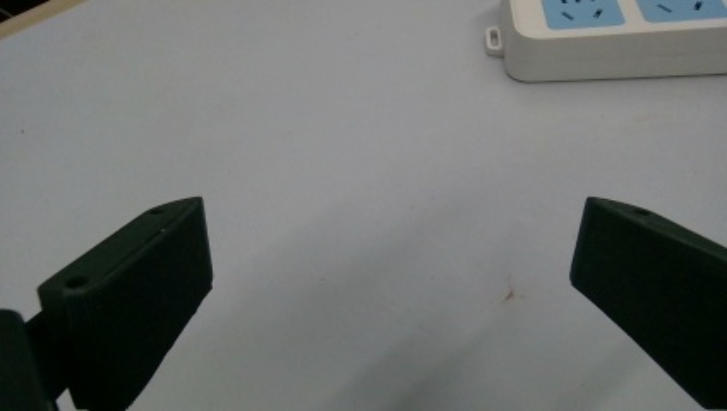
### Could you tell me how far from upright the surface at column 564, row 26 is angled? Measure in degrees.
Around 89 deg.

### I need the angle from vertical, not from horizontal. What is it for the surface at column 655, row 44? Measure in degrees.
Around 1 deg.

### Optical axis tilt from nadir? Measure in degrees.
Around 32 deg.

